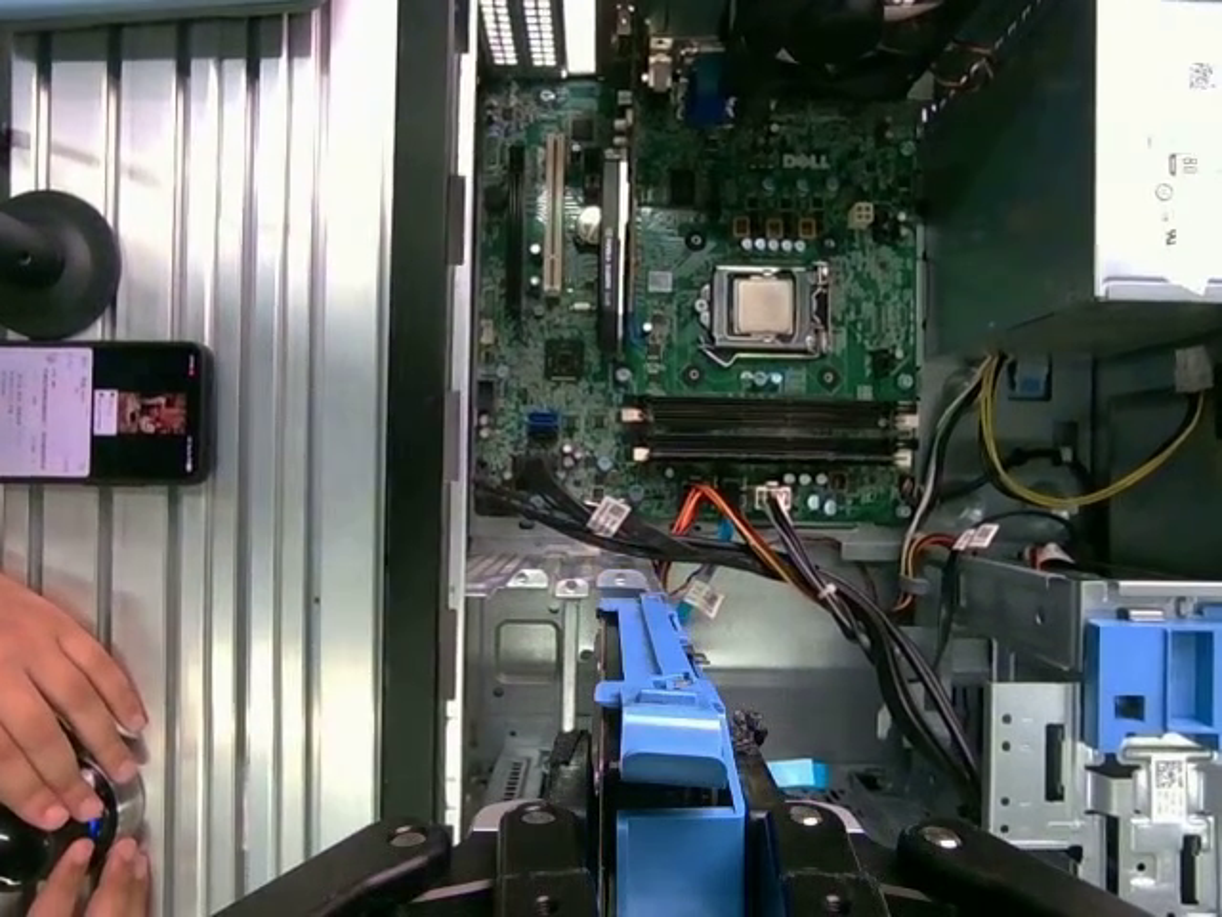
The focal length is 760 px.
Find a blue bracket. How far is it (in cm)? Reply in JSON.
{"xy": [680, 858], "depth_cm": 11.9}
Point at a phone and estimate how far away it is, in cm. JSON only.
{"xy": [96, 411], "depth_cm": 41.4}
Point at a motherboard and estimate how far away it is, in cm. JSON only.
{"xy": [701, 310], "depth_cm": 41.4}
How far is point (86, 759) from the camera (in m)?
0.41
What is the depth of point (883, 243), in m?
0.42
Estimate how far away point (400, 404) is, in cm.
25.7
